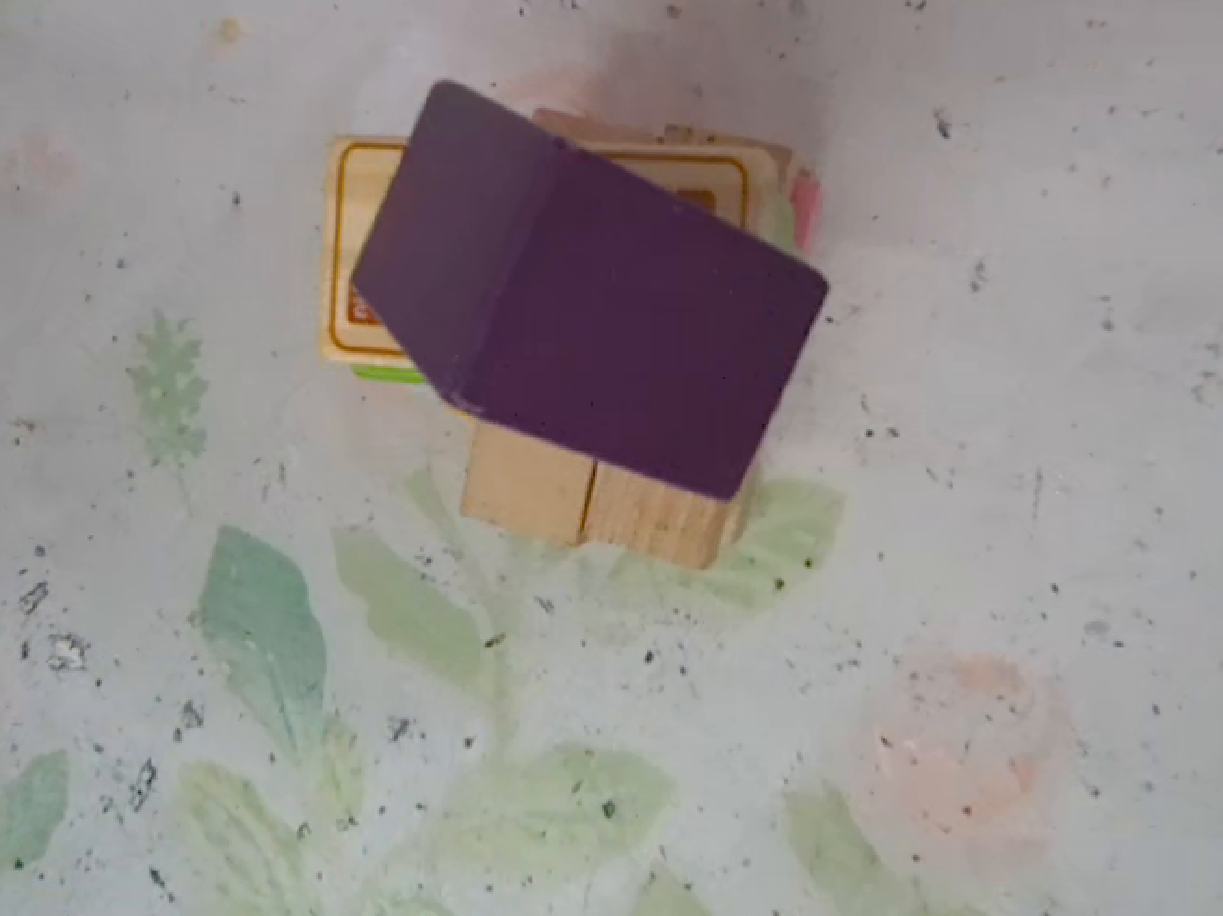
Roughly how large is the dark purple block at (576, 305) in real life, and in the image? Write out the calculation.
Actual size: about 5.4 cm
Endpoints: (382, 208), (776, 405)
Size in the image = sqrt((776 - 382)^2 + (405 - 208)^2) = 441 px
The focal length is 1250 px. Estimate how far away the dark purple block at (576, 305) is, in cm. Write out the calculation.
Depth = focal length * actual size / size in the image = 1250 * 5.4 / 441 = 15.3 cm
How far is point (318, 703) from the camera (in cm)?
29.8
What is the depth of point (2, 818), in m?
0.320
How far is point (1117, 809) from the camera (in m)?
0.254
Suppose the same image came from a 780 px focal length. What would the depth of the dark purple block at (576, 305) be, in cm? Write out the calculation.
Depth = focal length * actual size / size in the image = 780 * 5.4 / 441 = 9.6 cm
